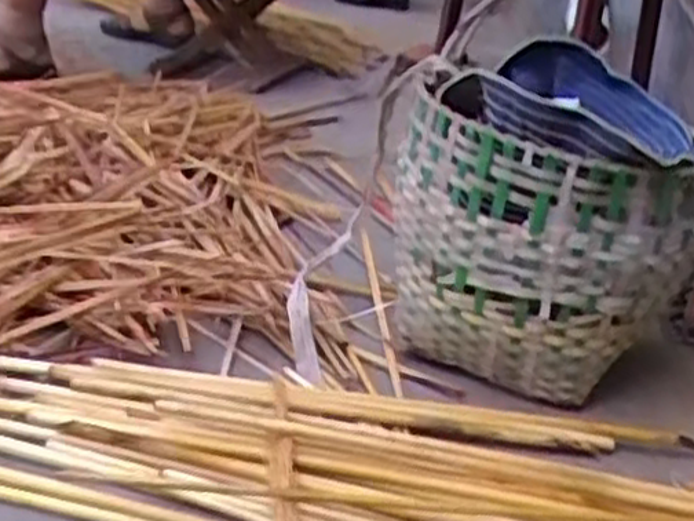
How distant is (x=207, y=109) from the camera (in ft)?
4.943

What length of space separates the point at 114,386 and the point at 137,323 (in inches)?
3.05

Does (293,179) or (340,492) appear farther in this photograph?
(293,179)

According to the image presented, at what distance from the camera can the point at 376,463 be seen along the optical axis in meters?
0.763

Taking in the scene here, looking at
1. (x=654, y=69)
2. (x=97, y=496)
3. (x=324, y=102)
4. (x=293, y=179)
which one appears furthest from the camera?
(x=324, y=102)

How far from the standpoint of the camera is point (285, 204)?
1.282 m

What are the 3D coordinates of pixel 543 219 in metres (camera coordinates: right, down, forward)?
(0.165, -0.034, 0.816)

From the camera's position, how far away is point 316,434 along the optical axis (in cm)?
77.8

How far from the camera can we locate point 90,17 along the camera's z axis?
2.118 m

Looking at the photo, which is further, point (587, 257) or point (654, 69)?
point (654, 69)

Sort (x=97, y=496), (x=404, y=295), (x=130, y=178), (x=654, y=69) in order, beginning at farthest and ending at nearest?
(x=654, y=69), (x=130, y=178), (x=404, y=295), (x=97, y=496)

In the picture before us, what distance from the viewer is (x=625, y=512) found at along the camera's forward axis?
0.733 meters

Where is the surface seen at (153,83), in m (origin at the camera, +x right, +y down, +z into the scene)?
(-0.389, -0.356, 1.983)

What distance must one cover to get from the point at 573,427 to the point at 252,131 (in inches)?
30.32

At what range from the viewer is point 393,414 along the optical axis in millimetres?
836

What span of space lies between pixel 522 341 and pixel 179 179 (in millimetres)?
524

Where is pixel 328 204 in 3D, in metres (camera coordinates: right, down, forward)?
(-0.025, -0.075, 1.320)

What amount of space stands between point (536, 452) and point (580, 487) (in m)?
0.060

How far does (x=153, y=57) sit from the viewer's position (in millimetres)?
2200

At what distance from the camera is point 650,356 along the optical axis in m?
1.025

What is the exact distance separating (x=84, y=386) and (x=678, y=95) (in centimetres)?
113.6

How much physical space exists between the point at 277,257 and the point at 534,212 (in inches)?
14.03

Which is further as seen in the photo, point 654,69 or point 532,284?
point 654,69
